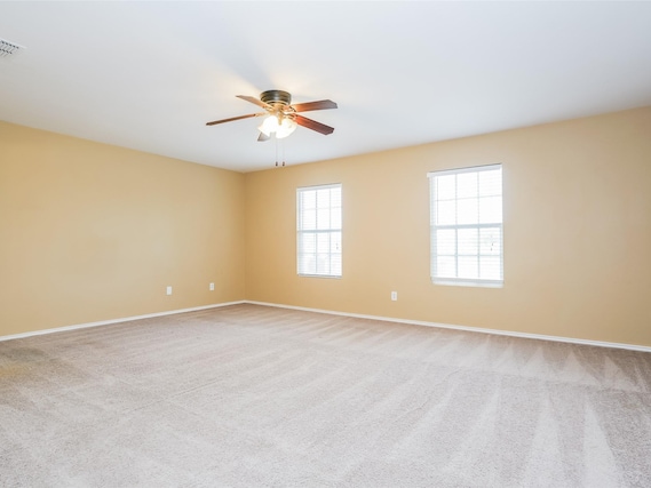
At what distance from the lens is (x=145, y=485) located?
65.4 inches

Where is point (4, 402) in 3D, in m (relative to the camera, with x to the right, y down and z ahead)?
(-2.23, 1.11, 2.54)

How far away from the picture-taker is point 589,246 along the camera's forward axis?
13.2 ft

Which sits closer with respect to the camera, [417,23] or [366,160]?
[417,23]

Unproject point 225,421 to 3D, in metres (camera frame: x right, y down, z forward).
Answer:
(-0.62, 1.10, 2.28)

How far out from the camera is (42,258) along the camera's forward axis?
14.9ft

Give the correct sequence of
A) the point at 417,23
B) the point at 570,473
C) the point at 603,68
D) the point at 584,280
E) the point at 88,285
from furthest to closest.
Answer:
the point at 88,285 → the point at 584,280 → the point at 603,68 → the point at 417,23 → the point at 570,473

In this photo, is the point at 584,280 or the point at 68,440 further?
the point at 584,280

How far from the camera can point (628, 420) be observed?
2275 mm

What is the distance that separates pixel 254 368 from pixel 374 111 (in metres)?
2.84

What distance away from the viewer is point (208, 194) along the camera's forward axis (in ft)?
21.4

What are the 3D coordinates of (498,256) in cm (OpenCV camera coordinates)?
(215, 16, 457)

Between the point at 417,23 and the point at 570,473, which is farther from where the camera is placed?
the point at 417,23

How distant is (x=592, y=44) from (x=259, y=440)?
11.2 feet

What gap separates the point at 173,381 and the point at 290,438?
1362mm

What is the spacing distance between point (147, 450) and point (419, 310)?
3888mm

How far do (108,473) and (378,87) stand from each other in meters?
3.32

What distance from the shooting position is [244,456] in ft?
6.23

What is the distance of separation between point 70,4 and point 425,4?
6.90 ft

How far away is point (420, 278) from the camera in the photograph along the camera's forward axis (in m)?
5.10

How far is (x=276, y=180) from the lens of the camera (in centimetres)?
672

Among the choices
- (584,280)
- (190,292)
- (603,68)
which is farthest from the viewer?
(190,292)

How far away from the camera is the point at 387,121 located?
13.8 feet
